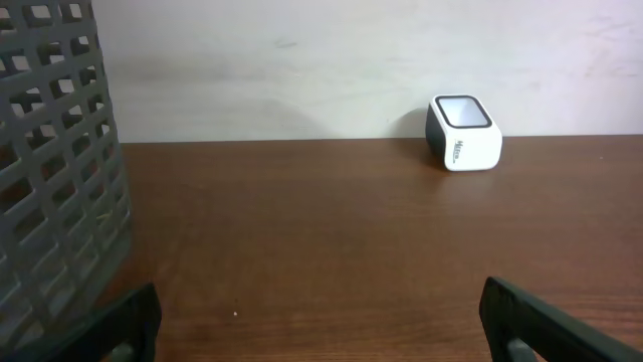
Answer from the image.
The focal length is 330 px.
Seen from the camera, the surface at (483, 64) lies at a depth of 0.569 m.
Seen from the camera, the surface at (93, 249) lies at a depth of 0.294 m.
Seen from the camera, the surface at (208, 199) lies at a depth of 0.451 m.
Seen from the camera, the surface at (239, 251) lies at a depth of 0.358 m.
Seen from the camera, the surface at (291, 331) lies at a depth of 0.273 m.
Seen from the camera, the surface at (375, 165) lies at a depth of 0.537 m.
